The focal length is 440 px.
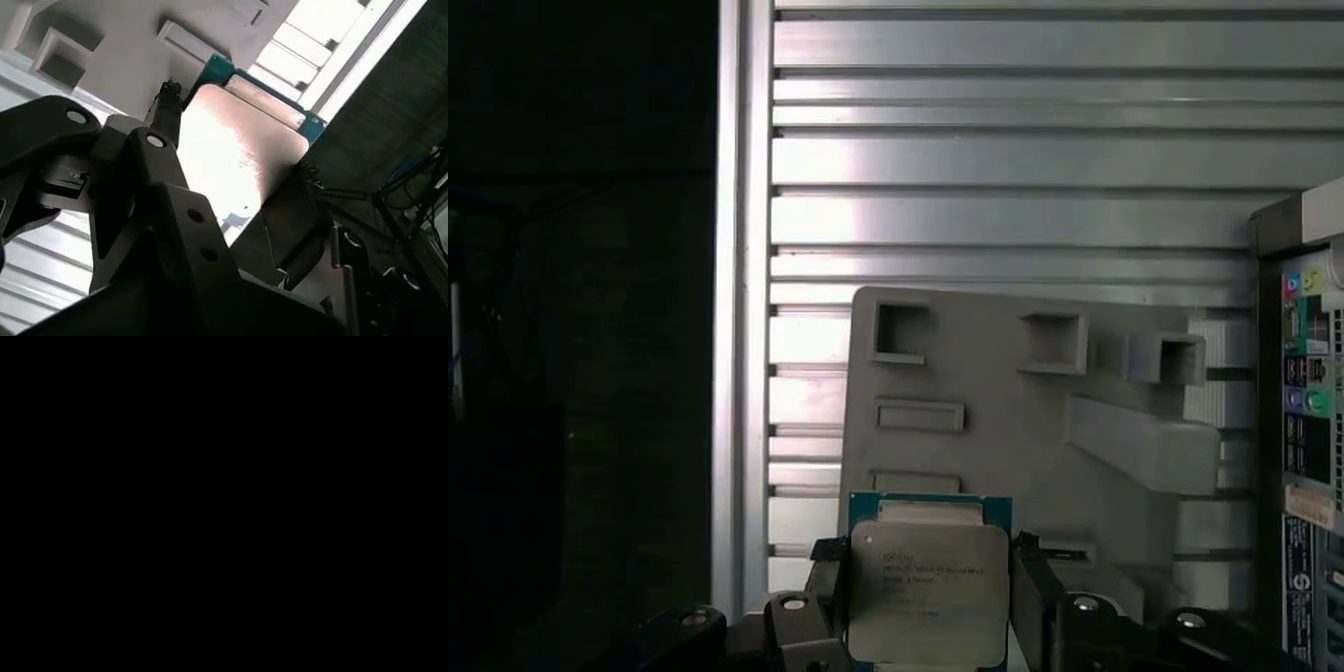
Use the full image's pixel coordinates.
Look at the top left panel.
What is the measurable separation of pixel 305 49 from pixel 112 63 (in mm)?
153

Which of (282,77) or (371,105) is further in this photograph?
(371,105)

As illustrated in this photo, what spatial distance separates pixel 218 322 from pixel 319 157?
4.353ft

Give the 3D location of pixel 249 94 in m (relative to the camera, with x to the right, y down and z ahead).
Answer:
(0.008, -0.023, 0.136)

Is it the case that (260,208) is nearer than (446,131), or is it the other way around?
(260,208)

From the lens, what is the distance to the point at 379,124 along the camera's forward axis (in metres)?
1.310

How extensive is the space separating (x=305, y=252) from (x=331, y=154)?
1265 millimetres

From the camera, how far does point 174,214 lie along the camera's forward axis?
0.082 m

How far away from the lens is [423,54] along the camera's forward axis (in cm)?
120.9

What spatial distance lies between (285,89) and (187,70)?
3.30 inches

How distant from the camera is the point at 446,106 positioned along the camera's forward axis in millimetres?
1295

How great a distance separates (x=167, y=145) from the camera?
0.358 feet

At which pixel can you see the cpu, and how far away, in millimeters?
(243,150), 145 millimeters

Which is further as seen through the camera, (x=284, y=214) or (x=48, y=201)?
(x=284, y=214)

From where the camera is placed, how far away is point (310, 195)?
13.7 cm

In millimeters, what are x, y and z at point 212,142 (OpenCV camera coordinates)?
(-4, -8, 142)

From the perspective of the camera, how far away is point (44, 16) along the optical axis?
0.319m

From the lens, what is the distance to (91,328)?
0.063 metres
